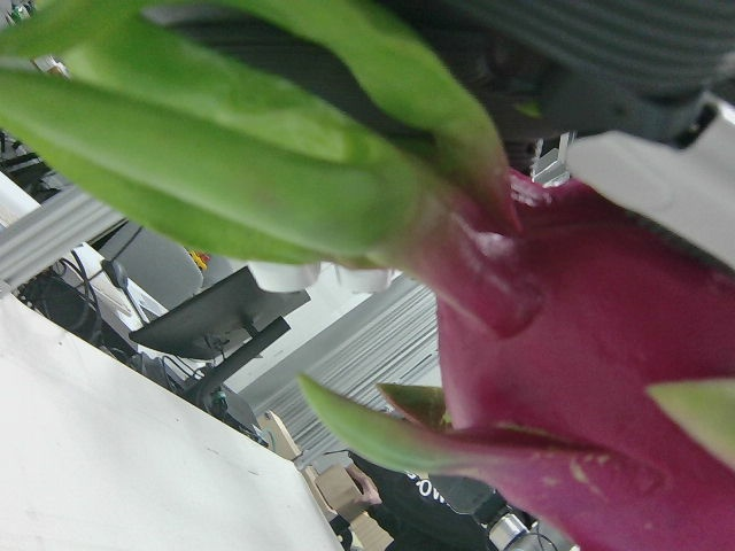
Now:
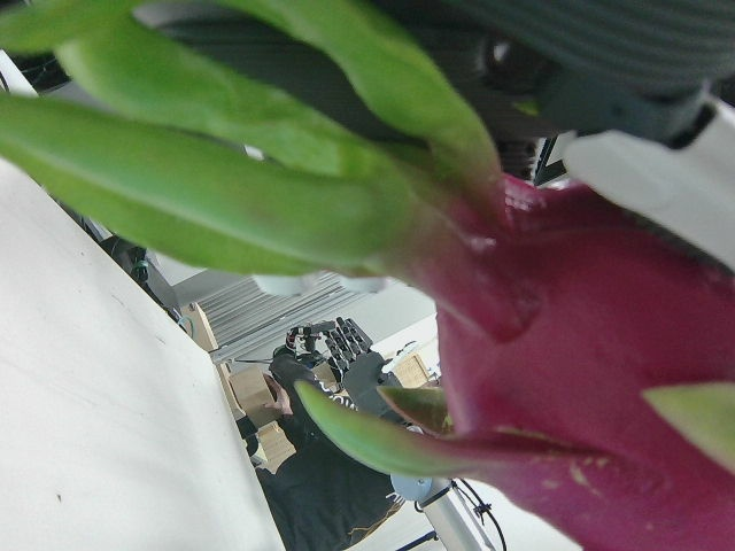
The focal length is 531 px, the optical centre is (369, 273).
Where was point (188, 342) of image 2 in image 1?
[274, 459]
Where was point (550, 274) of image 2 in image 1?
moved
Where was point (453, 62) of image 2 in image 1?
moved
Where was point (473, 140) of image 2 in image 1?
moved
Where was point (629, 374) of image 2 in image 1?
moved
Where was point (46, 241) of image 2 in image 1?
[150, 425]
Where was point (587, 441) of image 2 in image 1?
moved
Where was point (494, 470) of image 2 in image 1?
moved
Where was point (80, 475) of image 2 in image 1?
out of view
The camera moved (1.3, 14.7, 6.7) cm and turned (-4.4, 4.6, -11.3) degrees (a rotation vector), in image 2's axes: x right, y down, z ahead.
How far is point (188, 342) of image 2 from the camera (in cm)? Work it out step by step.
Match in image 1: (274, 459)
Lens distortion: small
With the camera's turn undone = (274, 459) rotated by (4.4, -4.6, 11.3) degrees = (201, 392)
Disparity in y = 392 - 342 = 50 px
Pixels from centre = 392 - 273 = 119 px
Depth = (focal length * move down - pixels from centre * move ahead) / disparity = (531 * 14.7 - 119 * 6.7) / 50 = (7805.7 - 797.3) / 50 = 7008.4 / 50 = 140.2 cm
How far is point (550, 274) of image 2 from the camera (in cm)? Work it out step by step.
Match in image 1: it moved, so can't triangulate
Depth by eye ~ 10.3 cm
